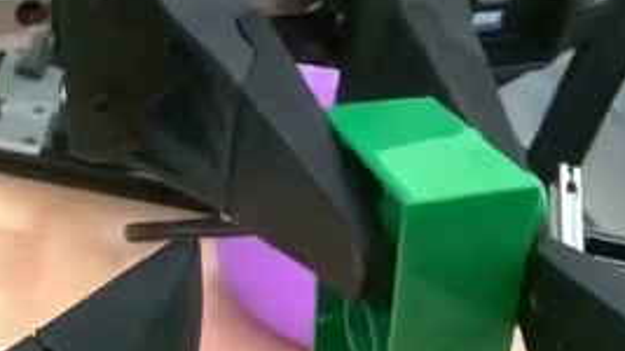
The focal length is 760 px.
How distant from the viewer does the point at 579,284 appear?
89 mm

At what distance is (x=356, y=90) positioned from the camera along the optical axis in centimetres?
16.5

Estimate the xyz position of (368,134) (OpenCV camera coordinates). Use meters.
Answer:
(0.008, -0.006, 0.117)

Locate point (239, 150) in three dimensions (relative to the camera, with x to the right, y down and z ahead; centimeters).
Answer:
(-1.2, -0.4, 12.6)

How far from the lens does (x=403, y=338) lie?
0.11 m

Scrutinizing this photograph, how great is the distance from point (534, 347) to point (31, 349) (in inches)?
2.47

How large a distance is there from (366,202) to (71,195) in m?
0.46

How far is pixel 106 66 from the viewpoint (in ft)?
0.48

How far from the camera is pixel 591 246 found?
715mm

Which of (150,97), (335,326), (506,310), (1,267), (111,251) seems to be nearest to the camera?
(506,310)

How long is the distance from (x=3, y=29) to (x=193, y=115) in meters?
0.04

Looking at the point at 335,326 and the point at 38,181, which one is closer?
the point at 335,326

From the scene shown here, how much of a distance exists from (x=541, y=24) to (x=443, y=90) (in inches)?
3.54

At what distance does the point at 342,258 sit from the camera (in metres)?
0.11

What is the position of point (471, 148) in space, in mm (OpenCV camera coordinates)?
(23, -4, 112)

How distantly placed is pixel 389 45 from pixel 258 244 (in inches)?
12.14

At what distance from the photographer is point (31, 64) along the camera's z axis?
2.103ft

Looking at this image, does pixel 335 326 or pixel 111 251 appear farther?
pixel 111 251

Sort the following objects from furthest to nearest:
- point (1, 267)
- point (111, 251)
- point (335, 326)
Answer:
1. point (111, 251)
2. point (1, 267)
3. point (335, 326)

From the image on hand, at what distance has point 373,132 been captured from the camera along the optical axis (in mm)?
118

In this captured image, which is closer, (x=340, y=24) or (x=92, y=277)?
(x=340, y=24)

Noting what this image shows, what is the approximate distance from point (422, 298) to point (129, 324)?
0.144 ft

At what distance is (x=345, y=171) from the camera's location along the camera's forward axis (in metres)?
0.11
